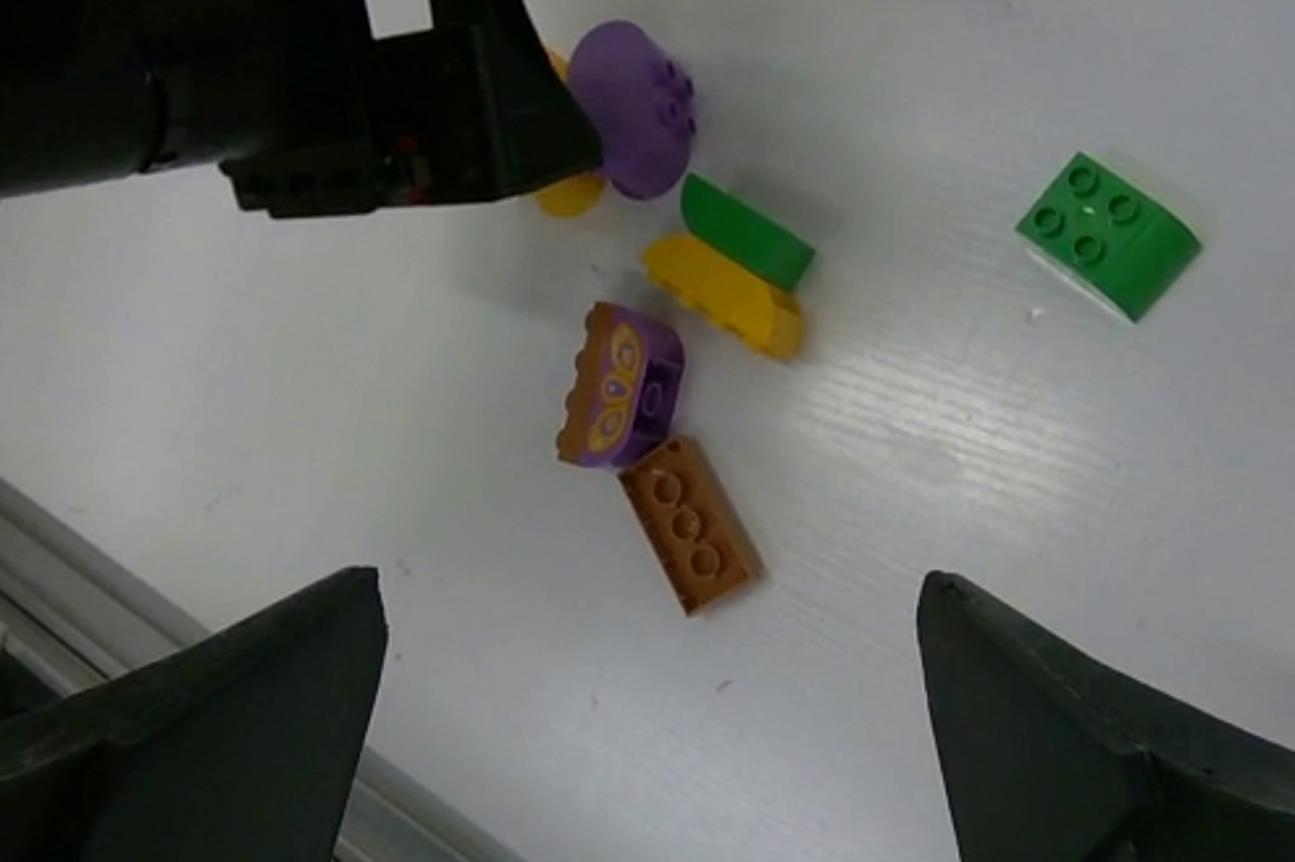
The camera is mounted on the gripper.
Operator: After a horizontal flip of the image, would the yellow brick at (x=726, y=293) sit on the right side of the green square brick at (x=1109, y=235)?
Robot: yes
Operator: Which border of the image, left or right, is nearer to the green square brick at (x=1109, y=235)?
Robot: right
